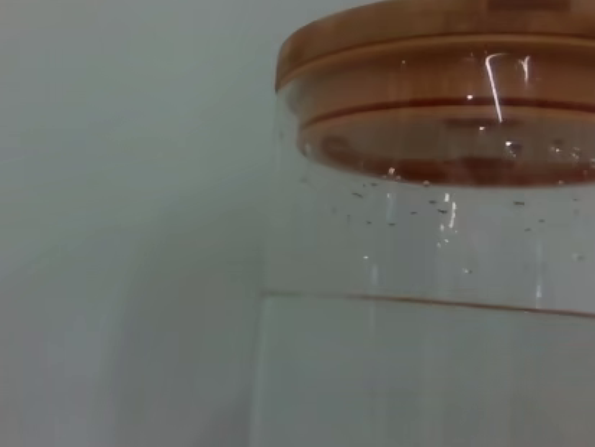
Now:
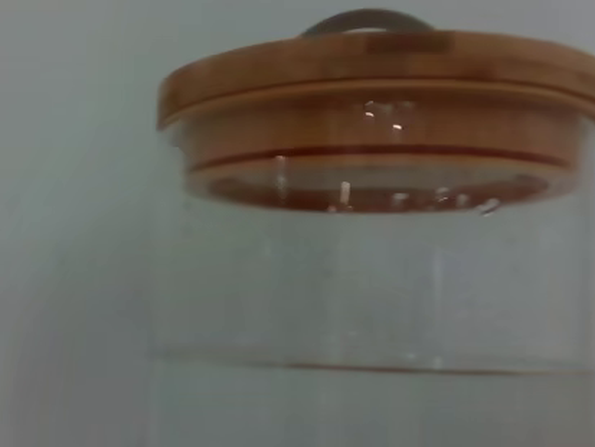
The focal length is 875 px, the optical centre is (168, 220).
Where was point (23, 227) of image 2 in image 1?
[133, 187]
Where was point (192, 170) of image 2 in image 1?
[308, 125]
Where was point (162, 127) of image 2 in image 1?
[278, 87]
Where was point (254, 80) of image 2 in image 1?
[377, 34]
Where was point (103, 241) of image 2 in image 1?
[206, 206]
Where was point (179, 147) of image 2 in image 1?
[293, 109]
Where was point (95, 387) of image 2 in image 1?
[192, 342]
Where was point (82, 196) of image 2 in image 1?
[189, 163]
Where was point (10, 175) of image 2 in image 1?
[124, 138]
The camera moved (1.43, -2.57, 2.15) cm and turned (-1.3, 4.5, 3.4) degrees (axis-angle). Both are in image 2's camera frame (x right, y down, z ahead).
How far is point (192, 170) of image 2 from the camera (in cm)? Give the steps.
In image 1: (308, 125)
Lens distortion: small
Corrected for the turn = (308, 125) rotated by (1.3, -4.5, -3.4) degrees = (232, 100)
Disparity in y = 100 - 170 = -70 px
Pixels from centre = 100 - 220 = -120 px
Depth = (focal length × move down - pixels from centre × move ahead) / disparity = (875 × (-2.57) - (-120) × 2.15) / (-70) = (-2248.75 - (-258)) / (-70) = -1990.75 / (-70) = 28.4 cm
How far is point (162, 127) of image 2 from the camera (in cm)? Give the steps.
In image 1: (278, 87)
Lens distortion: small
Corrected for the turn = (278, 87) rotated by (1.3, -4.5, -3.4) degrees = (200, 63)
Disparity in y = 63 - 127 = -64 px
Pixels from centre = 63 - 220 = -157 px
Depth = (focal length × move down - pixels from centre × move ahead) / disparity = (875 × (-2.57) - (-157) × 2.15) / (-64) = (-2248.75 - (-337.55)) / (-64) = -1911.2 / (-64) = 29.9 cm
